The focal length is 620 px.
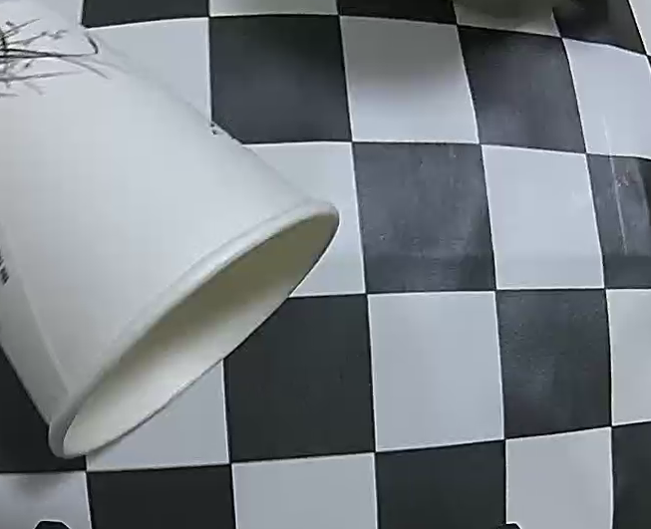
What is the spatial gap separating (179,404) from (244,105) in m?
0.08

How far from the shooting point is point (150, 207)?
9.6 cm

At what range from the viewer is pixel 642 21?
7.79 inches

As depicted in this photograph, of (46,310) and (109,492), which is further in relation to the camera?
(109,492)

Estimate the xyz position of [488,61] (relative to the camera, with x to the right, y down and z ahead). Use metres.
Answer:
(0.051, -0.065, 0.181)

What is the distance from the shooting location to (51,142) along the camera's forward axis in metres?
0.10

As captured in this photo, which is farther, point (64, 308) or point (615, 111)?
point (615, 111)

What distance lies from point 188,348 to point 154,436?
0.03 metres

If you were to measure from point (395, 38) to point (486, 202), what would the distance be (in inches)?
2.21

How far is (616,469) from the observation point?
6.57 inches

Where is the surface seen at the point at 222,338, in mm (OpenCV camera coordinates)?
(-26, 18, 152)

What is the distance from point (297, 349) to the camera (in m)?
0.16

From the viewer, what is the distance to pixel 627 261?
17.8cm

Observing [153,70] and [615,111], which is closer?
[153,70]

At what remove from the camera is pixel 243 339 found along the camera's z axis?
0.15 m

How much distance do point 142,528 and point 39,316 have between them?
7.6 centimetres

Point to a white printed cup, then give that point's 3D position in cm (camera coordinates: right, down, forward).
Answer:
[102, 229], at (-3.6, -0.6, 9.5)

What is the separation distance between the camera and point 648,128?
7.42 inches
